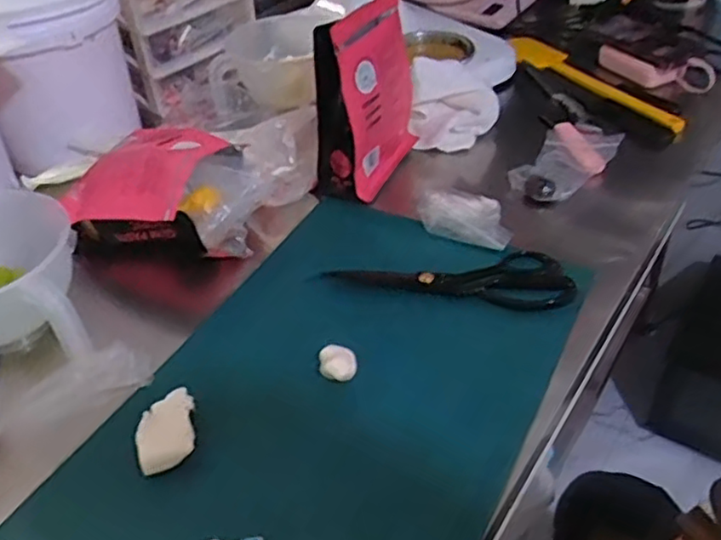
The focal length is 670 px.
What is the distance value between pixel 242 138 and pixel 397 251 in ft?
0.740

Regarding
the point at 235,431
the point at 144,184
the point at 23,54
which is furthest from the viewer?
the point at 23,54

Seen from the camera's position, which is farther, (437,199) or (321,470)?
(437,199)

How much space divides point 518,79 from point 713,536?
25.30 inches

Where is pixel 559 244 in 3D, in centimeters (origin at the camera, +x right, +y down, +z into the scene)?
(21.7, -2.8, 72.6)

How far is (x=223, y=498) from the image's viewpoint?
459 mm

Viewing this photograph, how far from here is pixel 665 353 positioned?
1.286m

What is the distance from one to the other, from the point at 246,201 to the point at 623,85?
0.540m

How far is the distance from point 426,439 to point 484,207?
0.260 m

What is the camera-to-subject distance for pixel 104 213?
61.7 cm

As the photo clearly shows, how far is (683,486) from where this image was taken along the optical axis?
125.5 centimetres

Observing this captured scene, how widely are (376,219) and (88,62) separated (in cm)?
37.9

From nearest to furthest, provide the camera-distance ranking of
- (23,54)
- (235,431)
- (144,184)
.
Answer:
(235,431), (144,184), (23,54)

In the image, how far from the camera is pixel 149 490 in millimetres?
465

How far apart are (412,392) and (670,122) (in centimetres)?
48.4

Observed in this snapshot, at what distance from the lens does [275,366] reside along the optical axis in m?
0.549

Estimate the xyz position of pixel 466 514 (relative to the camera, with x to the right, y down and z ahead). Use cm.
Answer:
(7.5, 17.5, 47.7)

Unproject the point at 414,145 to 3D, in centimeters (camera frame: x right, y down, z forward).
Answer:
(6.4, -14.9, 79.8)

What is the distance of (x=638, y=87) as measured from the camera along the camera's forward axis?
2.827 ft

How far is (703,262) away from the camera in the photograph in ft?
4.297

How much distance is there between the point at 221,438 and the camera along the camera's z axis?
49.2cm

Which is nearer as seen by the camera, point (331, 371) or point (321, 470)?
point (321, 470)

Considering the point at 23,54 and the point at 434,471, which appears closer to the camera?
the point at 434,471
